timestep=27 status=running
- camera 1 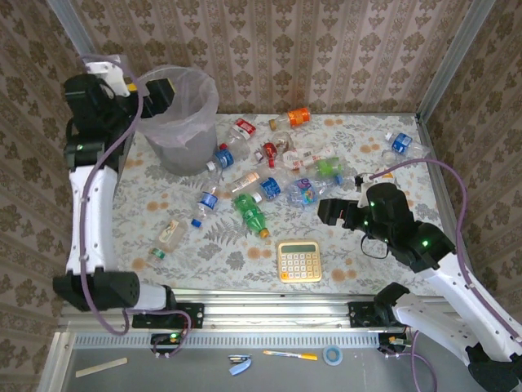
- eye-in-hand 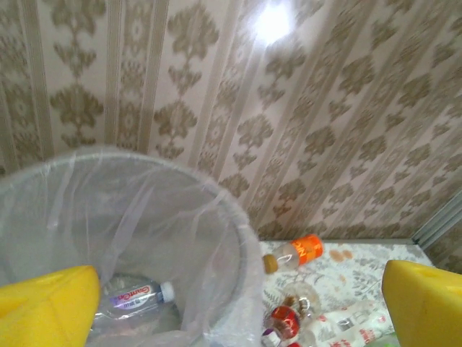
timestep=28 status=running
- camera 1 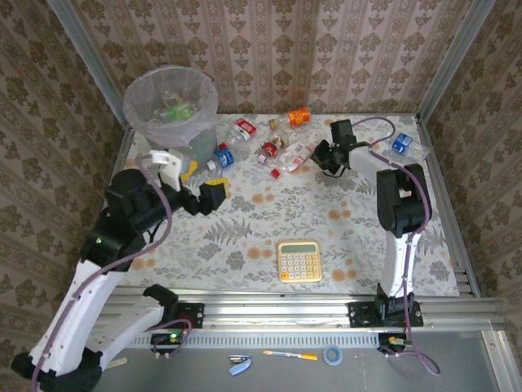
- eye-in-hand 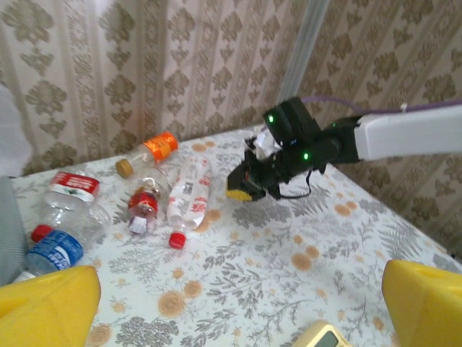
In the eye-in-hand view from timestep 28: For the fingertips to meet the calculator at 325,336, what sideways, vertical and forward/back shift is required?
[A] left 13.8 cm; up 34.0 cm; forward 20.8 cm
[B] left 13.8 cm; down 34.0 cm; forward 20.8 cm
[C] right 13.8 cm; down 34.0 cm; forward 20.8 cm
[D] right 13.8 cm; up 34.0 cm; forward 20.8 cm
C
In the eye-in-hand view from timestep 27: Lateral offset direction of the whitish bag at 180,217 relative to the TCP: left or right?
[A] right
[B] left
B
